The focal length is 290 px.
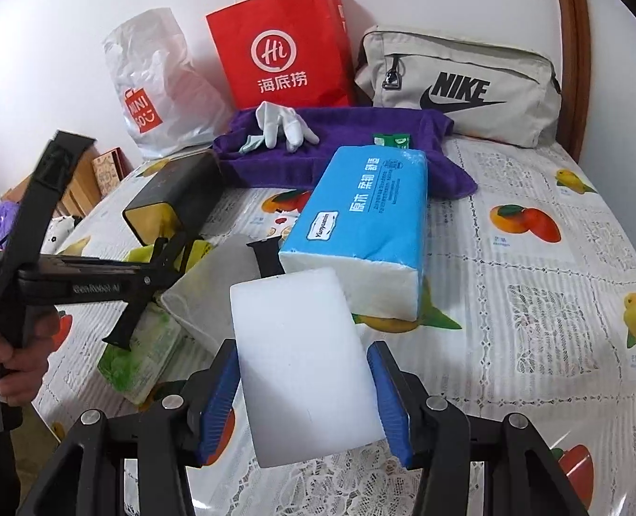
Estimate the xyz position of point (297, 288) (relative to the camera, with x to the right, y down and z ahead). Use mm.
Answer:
(-9, 13, 127)

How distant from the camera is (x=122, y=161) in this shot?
0.798m

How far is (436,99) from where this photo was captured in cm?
37.5

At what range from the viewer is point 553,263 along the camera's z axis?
19.8cm

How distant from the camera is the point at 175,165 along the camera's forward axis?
12.55 inches

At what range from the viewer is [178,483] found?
0.142 feet

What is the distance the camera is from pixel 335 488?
11.8 centimetres

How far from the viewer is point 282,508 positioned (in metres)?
0.112

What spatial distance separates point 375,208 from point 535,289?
14.9 cm

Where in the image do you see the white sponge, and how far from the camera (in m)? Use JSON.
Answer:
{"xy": [299, 372], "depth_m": 0.106}

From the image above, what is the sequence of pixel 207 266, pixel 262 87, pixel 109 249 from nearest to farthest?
1. pixel 207 266
2. pixel 109 249
3. pixel 262 87

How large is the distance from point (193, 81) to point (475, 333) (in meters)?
0.606

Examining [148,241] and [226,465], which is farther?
[148,241]

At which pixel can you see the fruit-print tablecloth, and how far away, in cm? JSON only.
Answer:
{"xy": [534, 254], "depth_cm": 20.9}

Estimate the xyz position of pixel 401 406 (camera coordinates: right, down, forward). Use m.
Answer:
(0.025, 0.044, 0.076)

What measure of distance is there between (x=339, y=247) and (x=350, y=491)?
141mm

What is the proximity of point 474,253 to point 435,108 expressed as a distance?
0.288m

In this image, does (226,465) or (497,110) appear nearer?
(226,465)

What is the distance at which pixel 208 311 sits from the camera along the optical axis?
0.222 m
